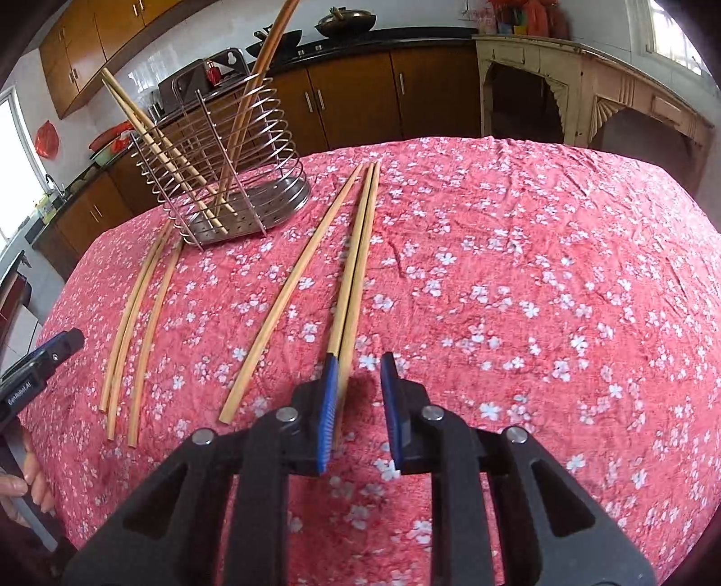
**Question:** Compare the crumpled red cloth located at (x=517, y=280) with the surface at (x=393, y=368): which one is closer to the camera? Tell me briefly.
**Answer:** The surface at (x=393, y=368).

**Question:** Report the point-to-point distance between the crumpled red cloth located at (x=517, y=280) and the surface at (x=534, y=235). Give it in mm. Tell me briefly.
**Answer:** Just about 52 mm.

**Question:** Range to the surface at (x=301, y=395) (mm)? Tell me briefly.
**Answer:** It's 91 mm away.

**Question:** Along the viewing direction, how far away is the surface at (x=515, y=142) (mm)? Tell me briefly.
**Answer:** The depth is 277 mm.

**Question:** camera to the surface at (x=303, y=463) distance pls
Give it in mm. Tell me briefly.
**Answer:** Depth: 64 mm.

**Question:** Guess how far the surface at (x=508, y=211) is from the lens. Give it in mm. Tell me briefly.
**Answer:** Maybe 195 mm.

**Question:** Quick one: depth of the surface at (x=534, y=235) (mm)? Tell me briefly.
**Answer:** About 174 mm.

